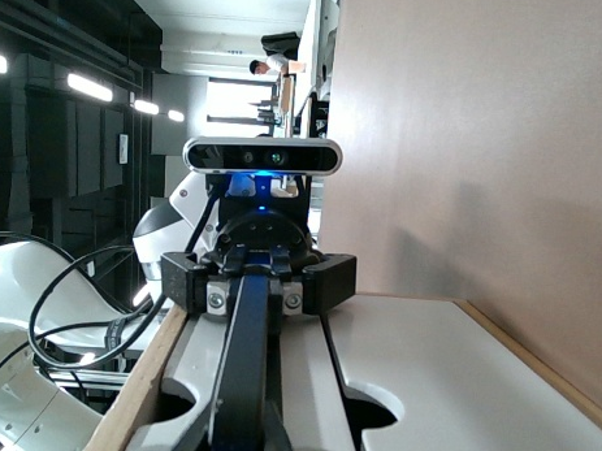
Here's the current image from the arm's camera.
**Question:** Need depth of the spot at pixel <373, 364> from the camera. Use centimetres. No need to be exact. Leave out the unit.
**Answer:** 24

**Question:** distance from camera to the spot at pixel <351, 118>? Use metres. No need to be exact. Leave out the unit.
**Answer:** 1.01

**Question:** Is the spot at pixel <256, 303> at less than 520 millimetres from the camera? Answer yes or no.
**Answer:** yes

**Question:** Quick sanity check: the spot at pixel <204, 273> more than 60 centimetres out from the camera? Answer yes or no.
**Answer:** no

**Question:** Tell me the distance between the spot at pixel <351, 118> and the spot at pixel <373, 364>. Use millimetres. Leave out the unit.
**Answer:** 819

